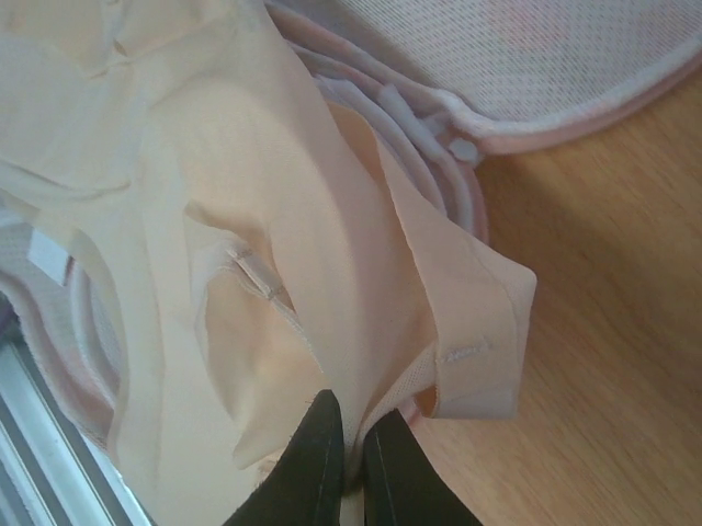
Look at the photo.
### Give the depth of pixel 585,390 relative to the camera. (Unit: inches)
5.9 inches

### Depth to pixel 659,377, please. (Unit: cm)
14.3 centimetres

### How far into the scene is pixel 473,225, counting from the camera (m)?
0.153 metres

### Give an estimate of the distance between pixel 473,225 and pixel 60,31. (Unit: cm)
17.9 centimetres

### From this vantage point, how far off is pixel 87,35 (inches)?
6.6 inches

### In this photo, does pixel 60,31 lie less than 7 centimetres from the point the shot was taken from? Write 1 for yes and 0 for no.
0

